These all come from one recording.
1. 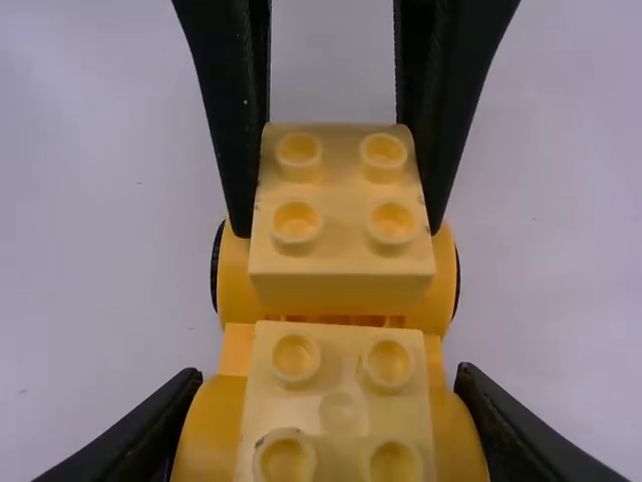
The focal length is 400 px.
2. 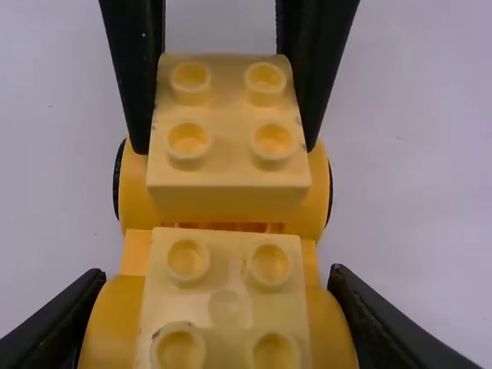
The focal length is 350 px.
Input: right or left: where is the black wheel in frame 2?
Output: left
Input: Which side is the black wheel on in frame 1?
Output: left
